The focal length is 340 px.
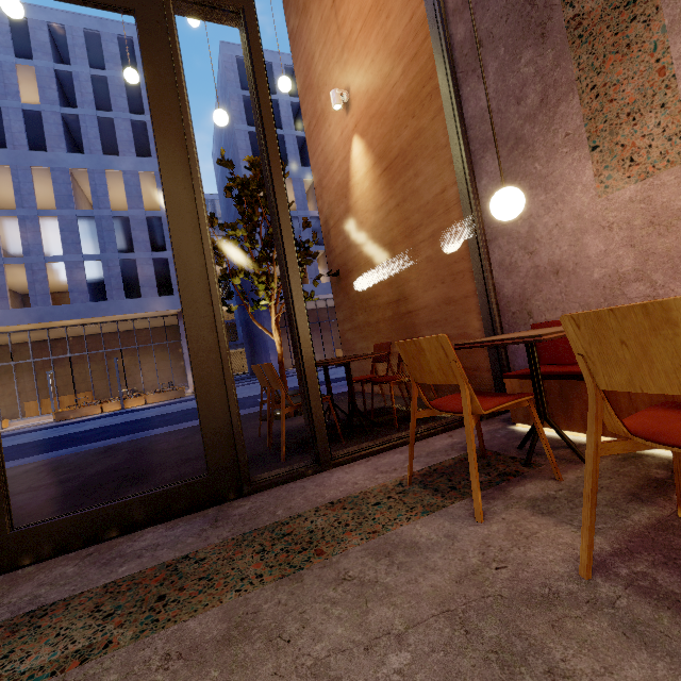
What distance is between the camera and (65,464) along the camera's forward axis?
438cm

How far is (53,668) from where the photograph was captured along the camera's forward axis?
1.11m

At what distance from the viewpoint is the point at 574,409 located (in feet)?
7.53

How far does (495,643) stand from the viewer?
0.93 meters

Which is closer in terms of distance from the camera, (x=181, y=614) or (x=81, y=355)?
(x=181, y=614)

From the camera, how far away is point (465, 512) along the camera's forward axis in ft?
5.32

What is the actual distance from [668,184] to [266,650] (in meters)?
3.10

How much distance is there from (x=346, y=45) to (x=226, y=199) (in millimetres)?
35268

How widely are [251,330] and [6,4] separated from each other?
30.7 m

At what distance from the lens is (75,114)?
22.9 meters

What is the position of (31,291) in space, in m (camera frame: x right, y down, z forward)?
(-19.11, -3.06, 21.05)

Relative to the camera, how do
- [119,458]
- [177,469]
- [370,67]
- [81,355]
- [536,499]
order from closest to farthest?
1. [536,499]
2. [177,469]
3. [119,458]
4. [370,67]
5. [81,355]

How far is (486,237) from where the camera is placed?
334 cm

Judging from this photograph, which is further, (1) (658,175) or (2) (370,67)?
(2) (370,67)

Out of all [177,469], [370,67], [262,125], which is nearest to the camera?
[262,125]

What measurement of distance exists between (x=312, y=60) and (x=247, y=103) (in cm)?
2763

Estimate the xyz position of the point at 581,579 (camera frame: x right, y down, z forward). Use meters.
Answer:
(0.78, 0.77, 1.10)

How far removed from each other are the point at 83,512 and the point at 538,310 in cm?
358

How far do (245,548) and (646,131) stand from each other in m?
3.35

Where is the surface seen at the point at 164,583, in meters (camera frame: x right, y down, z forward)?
(-0.76, 1.05, 1.46)

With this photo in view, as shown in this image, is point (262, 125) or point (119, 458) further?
point (119, 458)

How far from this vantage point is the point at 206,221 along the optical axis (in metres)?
2.35

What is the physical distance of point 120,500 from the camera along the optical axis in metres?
2.04
